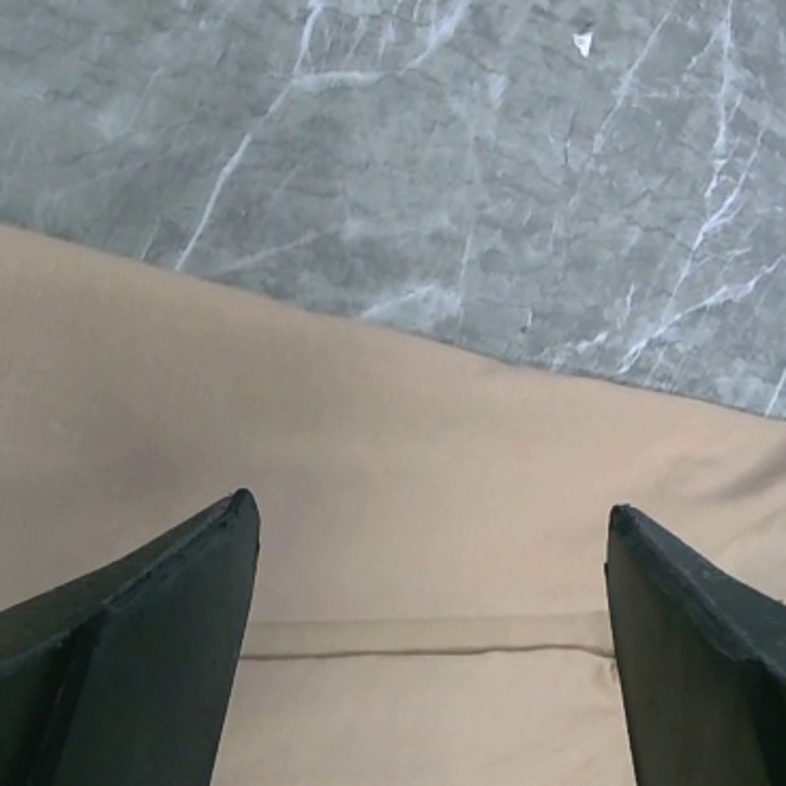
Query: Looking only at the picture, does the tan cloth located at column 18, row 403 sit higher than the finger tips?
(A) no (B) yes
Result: B
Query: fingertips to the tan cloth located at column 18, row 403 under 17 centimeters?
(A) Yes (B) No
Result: A
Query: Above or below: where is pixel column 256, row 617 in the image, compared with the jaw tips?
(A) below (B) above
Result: A
